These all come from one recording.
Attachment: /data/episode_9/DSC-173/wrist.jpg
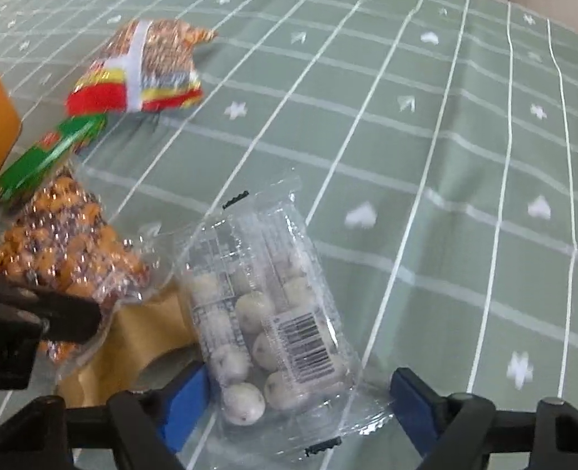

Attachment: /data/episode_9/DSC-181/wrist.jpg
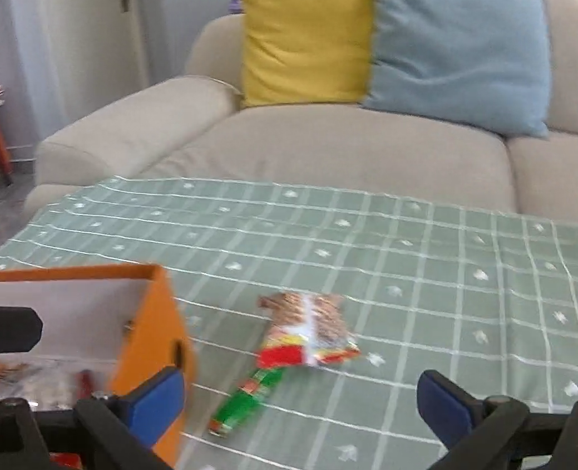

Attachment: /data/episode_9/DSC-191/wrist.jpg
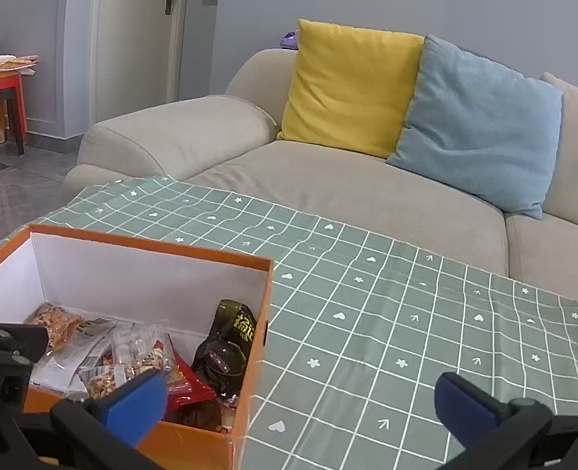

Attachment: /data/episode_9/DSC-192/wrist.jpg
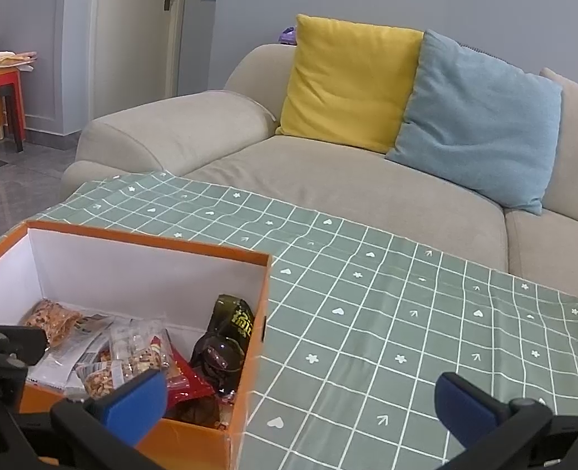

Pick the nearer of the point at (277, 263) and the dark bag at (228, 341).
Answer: the dark bag at (228, 341)
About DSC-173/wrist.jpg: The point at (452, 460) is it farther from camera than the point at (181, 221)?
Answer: no
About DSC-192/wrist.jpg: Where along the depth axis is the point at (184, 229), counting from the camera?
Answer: 66.5 cm
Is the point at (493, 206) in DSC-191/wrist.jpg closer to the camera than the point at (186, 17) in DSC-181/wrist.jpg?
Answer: yes
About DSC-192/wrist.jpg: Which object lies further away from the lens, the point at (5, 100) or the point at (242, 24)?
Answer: the point at (5, 100)
